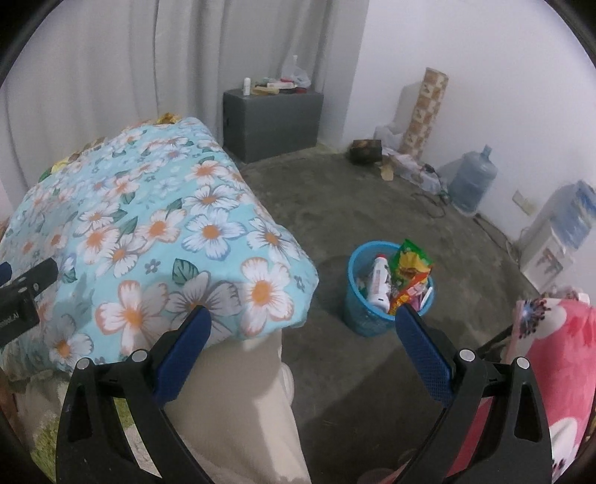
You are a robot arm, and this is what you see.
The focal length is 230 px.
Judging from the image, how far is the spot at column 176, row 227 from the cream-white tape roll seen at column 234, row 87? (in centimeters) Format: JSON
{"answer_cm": null}

Point to a patterned roll. Format: JSON
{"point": [425, 112]}

Locate a white bottle with one point. Format: JSON
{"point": [379, 285]}

Point to the grey cabinet. Format: JSON
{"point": [272, 119]}

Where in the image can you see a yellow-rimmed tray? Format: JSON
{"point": null}

